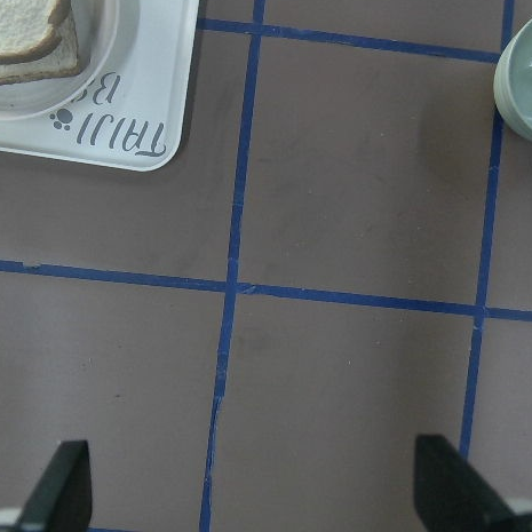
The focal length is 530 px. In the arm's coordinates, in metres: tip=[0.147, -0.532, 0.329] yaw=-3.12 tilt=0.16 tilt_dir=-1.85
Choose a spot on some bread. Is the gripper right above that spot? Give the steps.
Bread: pixel (2, 23)
Where the gripper would land: (206, 336)
Gap right in the picture ≈ -0.165 m
Gap up in the picture ≈ 0.267 m
Picture right, in the arm's axes = (cos(yaw), sin(yaw)) = (cos(-3.12), sin(-3.12)) = (-1.000, -0.022)
Picture up, in the arm's axes = (-sin(yaw), cos(yaw)) = (0.022, -1.000)
Move = gap right × picture right + gap up × picture up = -0.165 × (-1.000, -0.022) + 0.267 × (0.022, -1.000) = (0.171, -0.263) m
New position = tip + move = (0.147, -0.532) + (0.171, -0.263) = (0.318, -0.795) m
Length of the move = √(0.171² + (-0.263)²) = 0.314 m
Lined up (within 0.02 m)? 0.314 ≥ 0.02, so no
